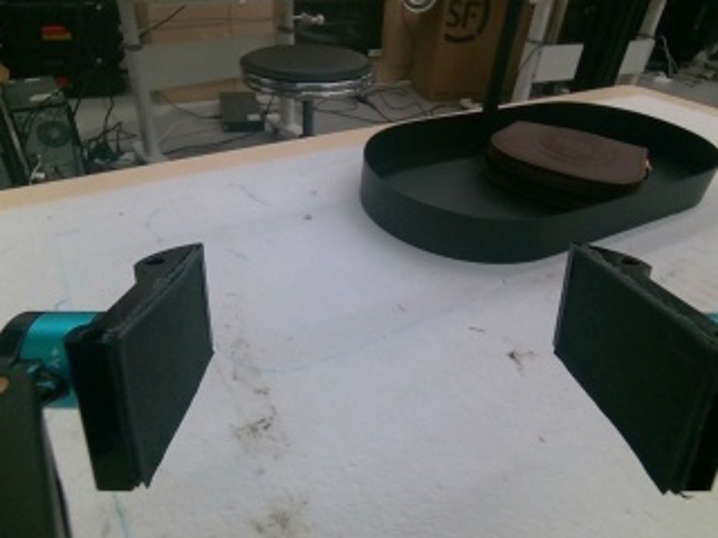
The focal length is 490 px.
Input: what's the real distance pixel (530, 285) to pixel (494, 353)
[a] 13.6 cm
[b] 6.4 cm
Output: b
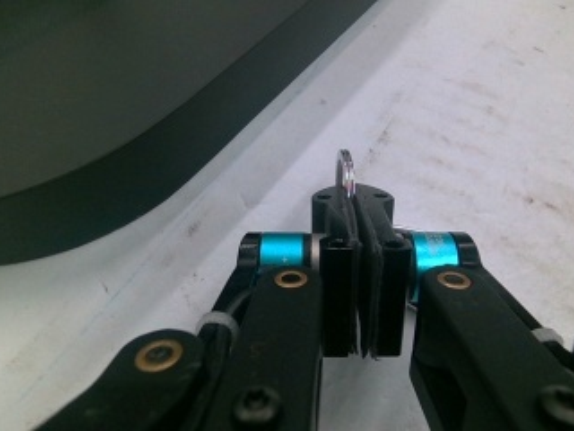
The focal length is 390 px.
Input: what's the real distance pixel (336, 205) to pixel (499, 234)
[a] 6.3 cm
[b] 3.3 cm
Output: a
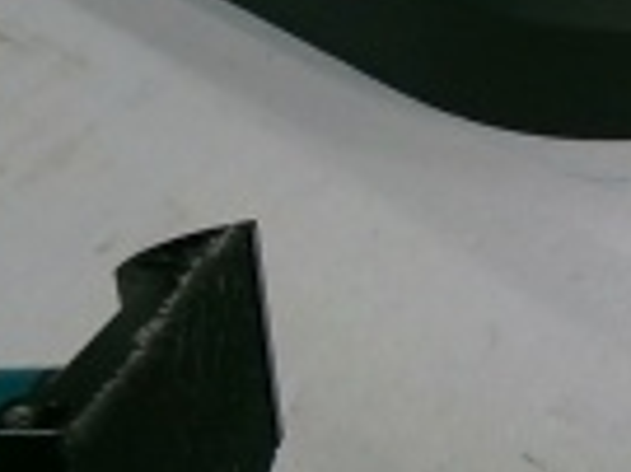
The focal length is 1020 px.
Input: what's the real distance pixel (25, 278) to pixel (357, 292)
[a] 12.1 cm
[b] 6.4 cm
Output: b
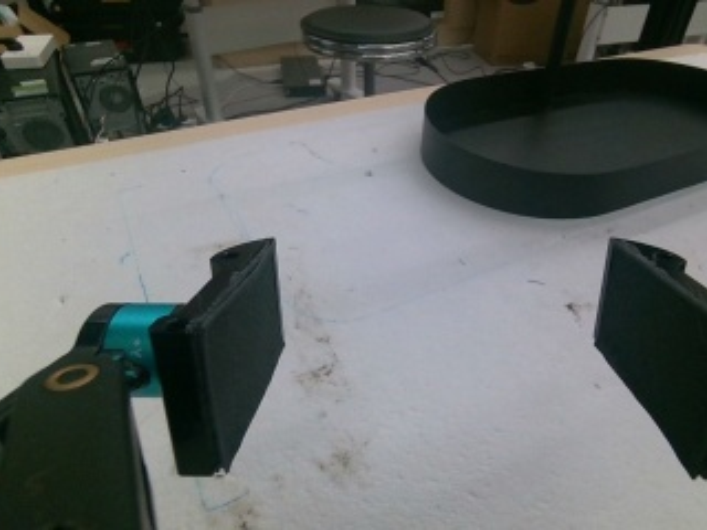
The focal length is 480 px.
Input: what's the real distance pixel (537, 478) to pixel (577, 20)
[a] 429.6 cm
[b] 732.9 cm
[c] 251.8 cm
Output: c
